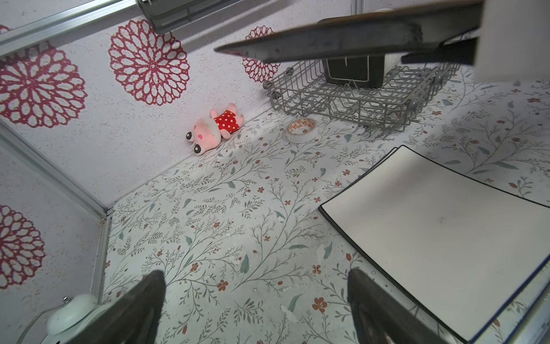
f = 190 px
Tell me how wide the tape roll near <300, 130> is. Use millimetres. About 93 mm
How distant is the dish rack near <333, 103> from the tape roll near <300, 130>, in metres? About 0.144 m
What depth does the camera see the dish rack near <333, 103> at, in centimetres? About 59.9 cm
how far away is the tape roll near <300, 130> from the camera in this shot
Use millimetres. About 565 mm
